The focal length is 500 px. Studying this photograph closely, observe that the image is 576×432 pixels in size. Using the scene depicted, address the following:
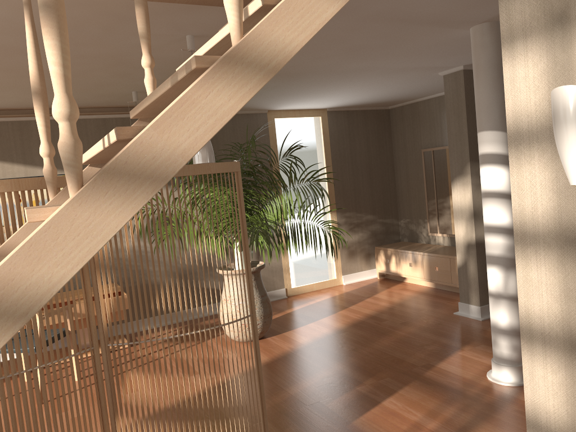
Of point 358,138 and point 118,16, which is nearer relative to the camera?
point 118,16

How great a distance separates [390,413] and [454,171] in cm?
260

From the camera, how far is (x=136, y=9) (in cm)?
203

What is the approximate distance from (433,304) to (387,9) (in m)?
3.58

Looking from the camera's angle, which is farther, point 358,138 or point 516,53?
point 358,138

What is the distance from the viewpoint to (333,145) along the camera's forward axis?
6.75 meters

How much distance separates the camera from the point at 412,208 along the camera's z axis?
277 inches

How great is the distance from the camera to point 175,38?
10.3 feet

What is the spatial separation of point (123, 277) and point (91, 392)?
3.41 metres

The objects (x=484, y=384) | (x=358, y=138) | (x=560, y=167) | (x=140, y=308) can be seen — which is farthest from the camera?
(x=358, y=138)

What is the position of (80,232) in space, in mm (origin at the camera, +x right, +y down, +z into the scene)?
(-445, 36, 1070)

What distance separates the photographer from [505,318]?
3.36 m

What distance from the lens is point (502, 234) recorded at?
3.31 meters

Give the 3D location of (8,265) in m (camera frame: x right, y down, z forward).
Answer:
(-0.56, 0.10, 1.01)

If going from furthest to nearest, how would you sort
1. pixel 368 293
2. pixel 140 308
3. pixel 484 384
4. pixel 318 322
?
pixel 368 293 → pixel 318 322 → pixel 484 384 → pixel 140 308

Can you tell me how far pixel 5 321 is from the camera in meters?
1.01

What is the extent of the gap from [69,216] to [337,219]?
5868 mm

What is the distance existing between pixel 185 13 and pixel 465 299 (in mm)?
3759

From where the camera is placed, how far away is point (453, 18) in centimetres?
304

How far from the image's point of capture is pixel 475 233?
475cm

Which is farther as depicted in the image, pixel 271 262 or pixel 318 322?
pixel 271 262

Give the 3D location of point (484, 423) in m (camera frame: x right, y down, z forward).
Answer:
(1.14, 1.21, 2.91)

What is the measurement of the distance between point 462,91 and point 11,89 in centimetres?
393
